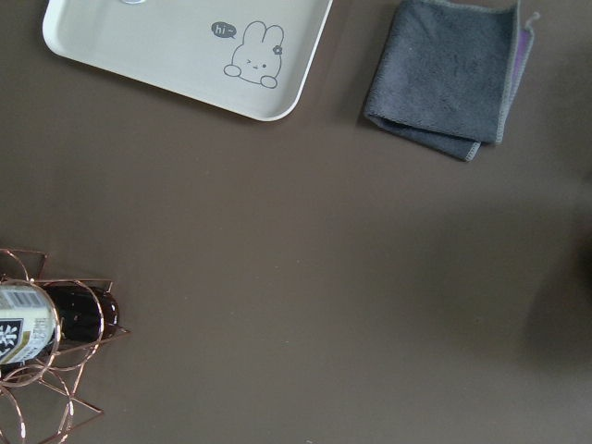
1. In this picture, how far from the camera is pixel (101,171)? Answer in millimeters.
474 millimetres.
2. Let me know the depth of pixel (364,403). Answer in millimeters.
421 millimetres.
3. What's the depth of pixel (169,148) in this frame? Answer in millimeters.
460 millimetres.
4. i need the depth for pixel (266,406)
Answer in millimeters.
439 millimetres.
5. Say the depth of pixel (226,230). Answer in millimeters.
448 millimetres.
